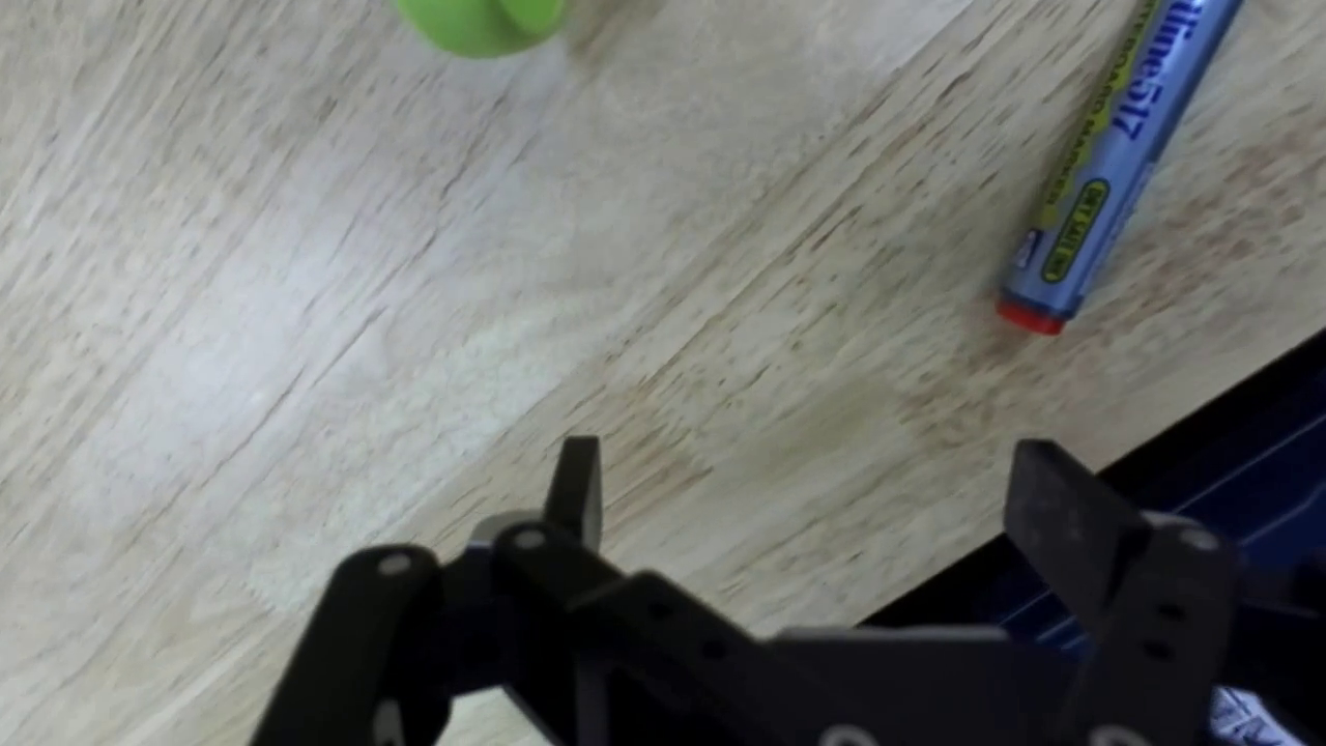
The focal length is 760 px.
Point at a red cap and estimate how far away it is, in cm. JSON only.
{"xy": [1015, 312], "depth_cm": 18.7}
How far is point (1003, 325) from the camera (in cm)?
20.5
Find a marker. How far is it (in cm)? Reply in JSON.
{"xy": [1042, 273], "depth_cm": 18.1}
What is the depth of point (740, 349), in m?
0.216
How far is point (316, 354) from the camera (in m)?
0.234
